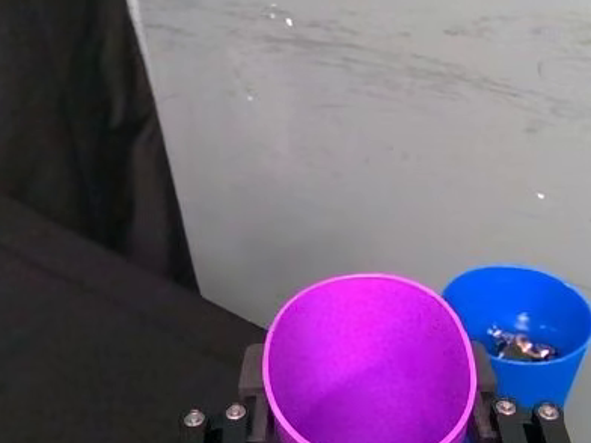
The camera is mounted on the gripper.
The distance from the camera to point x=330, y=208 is 79.4 centimetres.
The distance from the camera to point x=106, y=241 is 95.7 centimetres.
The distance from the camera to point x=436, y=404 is 16.6 centimetres.
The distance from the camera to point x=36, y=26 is 76.5 centimetres.
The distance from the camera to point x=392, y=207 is 71.8 centimetres.
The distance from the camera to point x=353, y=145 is 71.3 centimetres.
